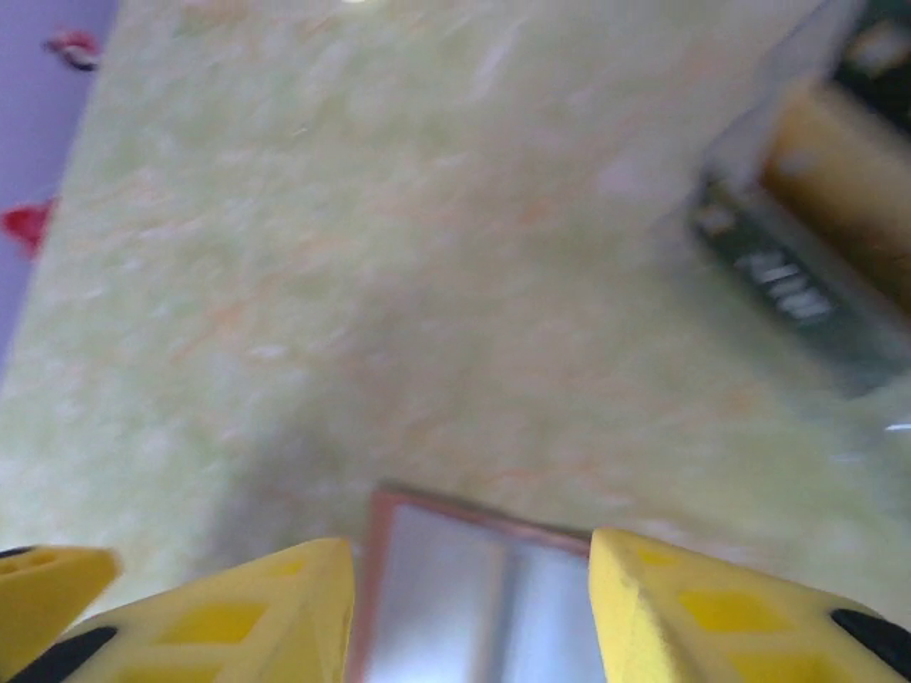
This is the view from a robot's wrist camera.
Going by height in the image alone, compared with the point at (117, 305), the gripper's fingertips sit lower.
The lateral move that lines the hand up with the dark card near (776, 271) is 4.0 in to the right.
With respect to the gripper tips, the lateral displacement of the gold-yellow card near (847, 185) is 4.4 in to the right.
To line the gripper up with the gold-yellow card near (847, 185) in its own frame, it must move 1.8 in up.
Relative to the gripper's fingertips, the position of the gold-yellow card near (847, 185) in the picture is higher.
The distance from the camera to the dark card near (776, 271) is 7.2 in.
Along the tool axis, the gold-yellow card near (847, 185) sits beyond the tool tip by 3.8 in.
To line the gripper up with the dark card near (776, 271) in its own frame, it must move 0.7 in up.
